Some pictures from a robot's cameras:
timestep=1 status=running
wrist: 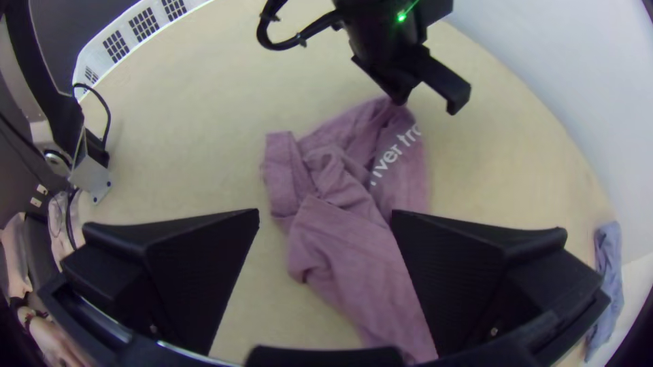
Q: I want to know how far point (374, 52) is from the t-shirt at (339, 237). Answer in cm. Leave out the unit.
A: 16
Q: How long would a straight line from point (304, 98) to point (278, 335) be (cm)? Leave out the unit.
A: 26
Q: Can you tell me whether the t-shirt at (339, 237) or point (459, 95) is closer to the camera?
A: point (459, 95)
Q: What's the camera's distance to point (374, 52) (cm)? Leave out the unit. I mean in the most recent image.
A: 17
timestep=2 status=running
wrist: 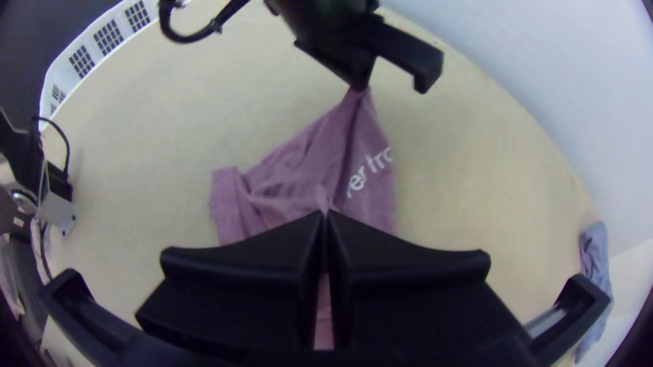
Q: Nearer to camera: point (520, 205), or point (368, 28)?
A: point (368, 28)
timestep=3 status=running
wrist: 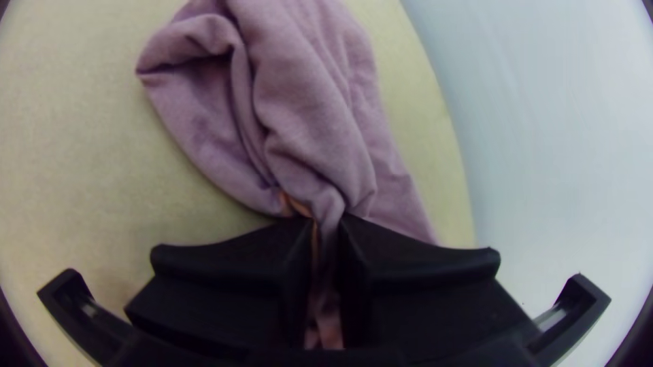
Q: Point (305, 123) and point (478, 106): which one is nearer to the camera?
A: point (305, 123)
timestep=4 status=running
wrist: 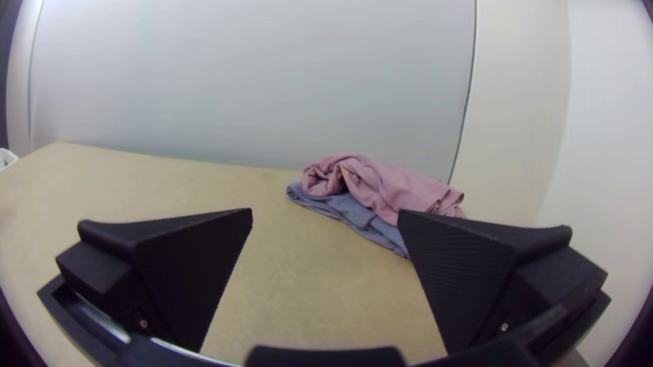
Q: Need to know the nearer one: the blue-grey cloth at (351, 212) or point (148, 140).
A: blue-grey cloth at (351, 212)
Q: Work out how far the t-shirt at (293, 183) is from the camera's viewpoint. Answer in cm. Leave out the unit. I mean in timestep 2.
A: 21
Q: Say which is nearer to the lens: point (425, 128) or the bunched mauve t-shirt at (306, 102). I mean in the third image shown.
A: bunched mauve t-shirt at (306, 102)
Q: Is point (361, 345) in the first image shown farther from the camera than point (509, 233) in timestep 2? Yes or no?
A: no
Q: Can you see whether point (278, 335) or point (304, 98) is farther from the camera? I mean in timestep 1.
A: point (304, 98)
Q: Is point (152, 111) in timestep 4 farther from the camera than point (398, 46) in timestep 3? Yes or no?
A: yes
